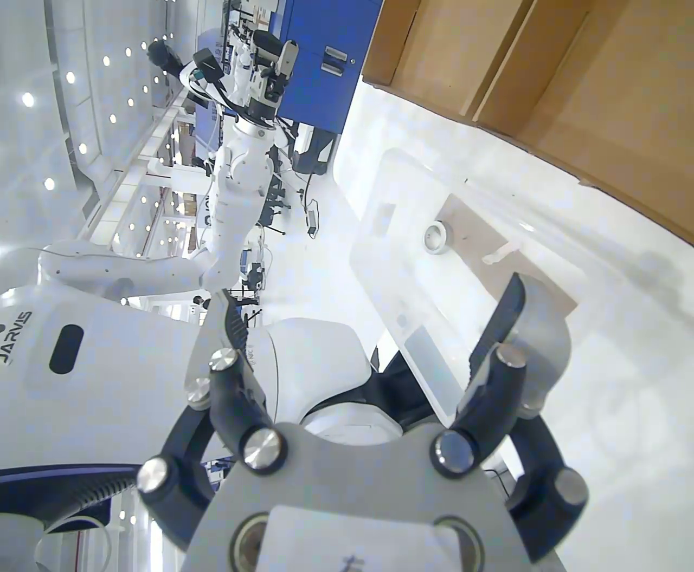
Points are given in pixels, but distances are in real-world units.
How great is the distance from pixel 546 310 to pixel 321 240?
7.641 feet

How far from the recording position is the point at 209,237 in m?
0.597

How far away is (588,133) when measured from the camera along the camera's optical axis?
0.233 meters

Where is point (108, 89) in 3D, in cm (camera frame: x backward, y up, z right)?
(-379.8, 292.8, -404.1)

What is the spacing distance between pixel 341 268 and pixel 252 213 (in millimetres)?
1461

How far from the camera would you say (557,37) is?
230 millimetres

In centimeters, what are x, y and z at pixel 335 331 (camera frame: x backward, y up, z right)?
(-55.2, -12.9, -4.0)

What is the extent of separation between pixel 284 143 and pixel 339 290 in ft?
4.165

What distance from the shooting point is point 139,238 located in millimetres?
4532

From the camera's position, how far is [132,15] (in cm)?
379.7

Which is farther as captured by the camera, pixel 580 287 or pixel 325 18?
pixel 325 18

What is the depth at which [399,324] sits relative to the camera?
0.362 meters

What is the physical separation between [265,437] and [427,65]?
54.2 centimetres

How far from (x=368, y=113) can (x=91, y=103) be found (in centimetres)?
547.7

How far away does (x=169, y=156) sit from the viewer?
189.57 inches

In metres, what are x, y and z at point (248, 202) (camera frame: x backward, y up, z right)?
(-0.560, 0.148, -0.232)

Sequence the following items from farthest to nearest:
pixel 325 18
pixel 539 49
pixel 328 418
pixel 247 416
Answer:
pixel 325 18 → pixel 328 418 → pixel 539 49 → pixel 247 416

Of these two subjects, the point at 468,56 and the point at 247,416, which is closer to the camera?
the point at 247,416

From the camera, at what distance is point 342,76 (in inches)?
47.26

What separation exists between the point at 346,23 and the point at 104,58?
16.630 feet

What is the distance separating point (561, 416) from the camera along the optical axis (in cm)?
24.8

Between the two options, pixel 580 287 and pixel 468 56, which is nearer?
pixel 580 287

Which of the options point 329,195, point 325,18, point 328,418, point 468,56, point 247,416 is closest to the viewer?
point 247,416
